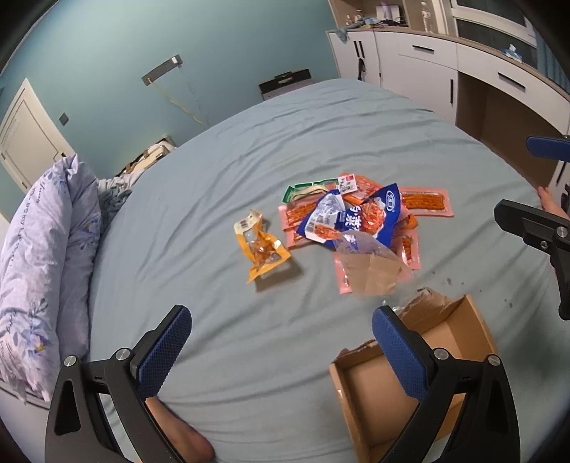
Where in the image can you see the plain brown cardboard box?
=> <380, 396>
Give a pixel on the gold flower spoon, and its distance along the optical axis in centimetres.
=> Not in frame.
Based on this photo, what's the distance between point <367, 393> and point <188, 107> (centimetres)? Number only.
=> 219.1
